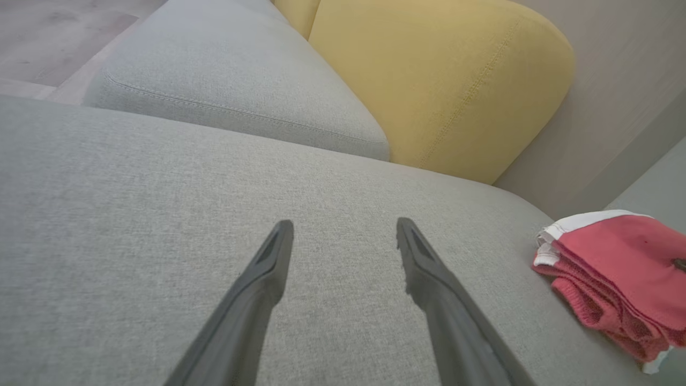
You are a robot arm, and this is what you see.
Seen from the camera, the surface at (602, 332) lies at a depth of 26.1 centimetres.
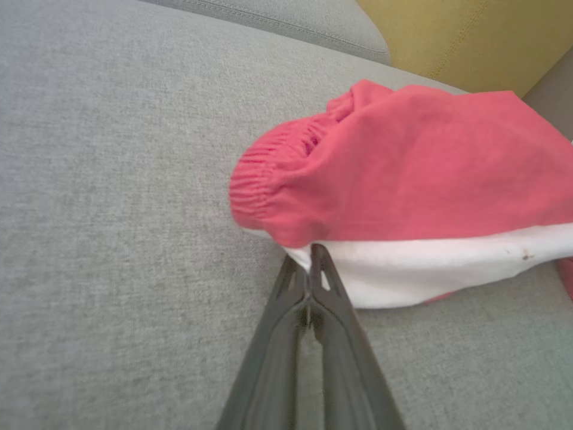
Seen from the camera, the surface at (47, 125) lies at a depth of 12.5 centimetres.
